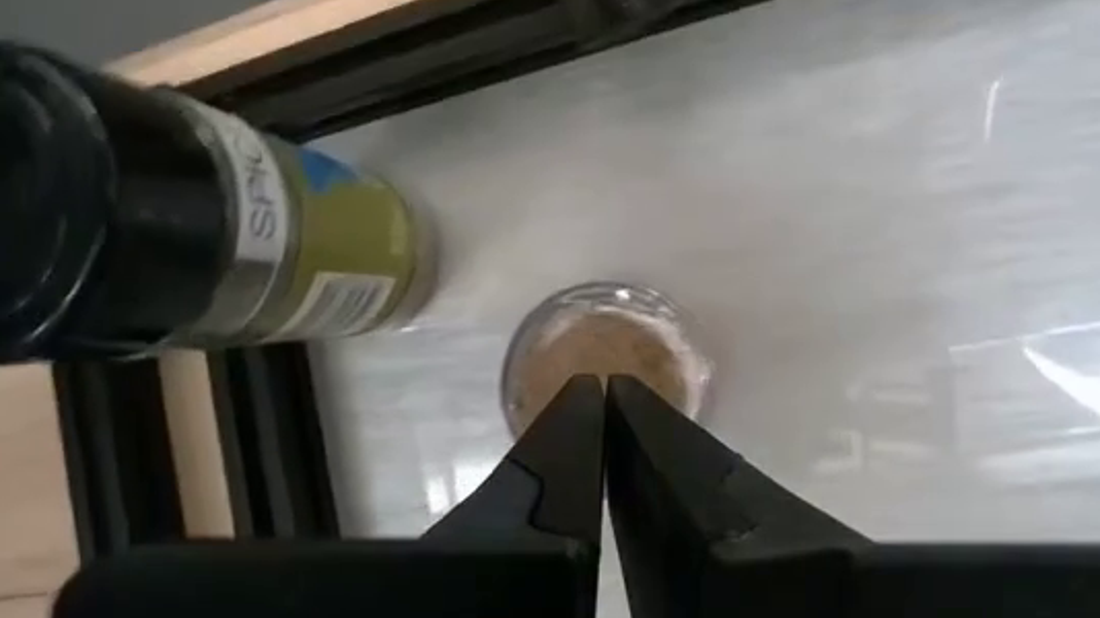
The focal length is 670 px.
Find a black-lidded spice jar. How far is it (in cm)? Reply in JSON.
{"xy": [132, 225], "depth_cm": 9.4}
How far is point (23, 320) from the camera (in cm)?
9.2
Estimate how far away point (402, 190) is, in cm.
18.7
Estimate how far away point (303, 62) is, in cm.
17.9
